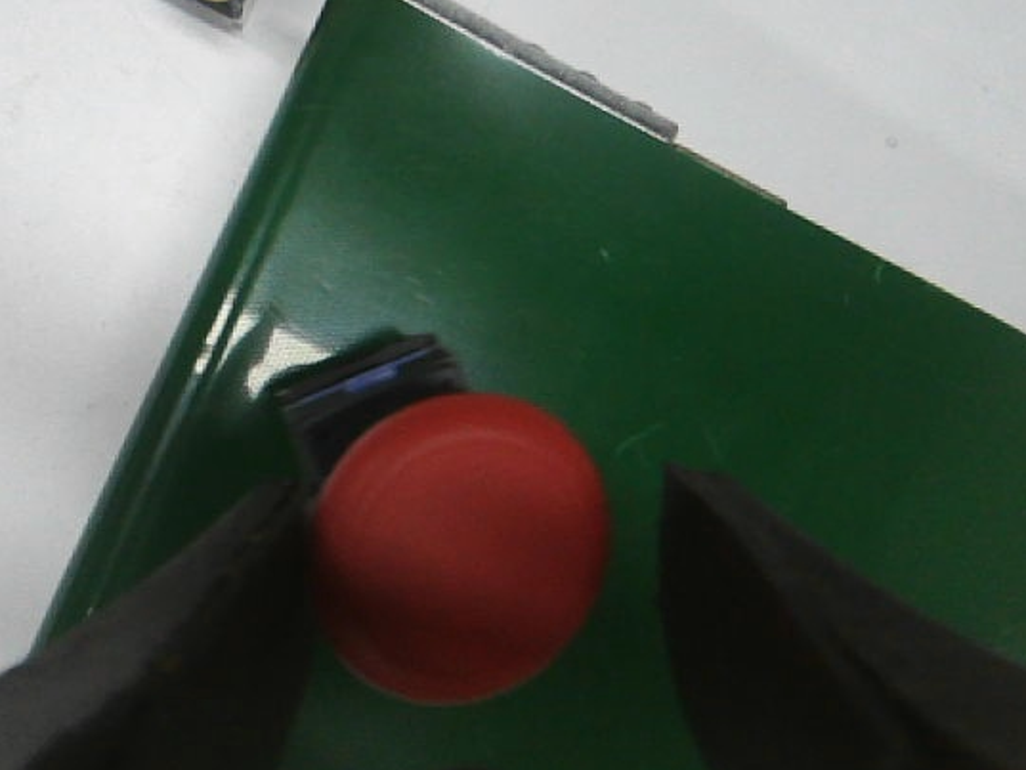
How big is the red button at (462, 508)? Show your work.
Real size ≈ 3.6 cm
Edge pixels: (462, 394), (462, 700)
Apparent size = 700 − 394 = 306 px
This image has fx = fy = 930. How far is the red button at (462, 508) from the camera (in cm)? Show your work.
Distance = focal length × real size / apparent size = 930 × 3.6 / 306 = 10.9 cm
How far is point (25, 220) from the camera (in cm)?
23.6
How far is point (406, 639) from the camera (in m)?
0.110
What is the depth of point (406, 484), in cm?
11.0
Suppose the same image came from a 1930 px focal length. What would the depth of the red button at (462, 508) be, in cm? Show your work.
Distance = focal length × real size / apparent size = 1930 × 3.6 / 306 = 22.7 cm
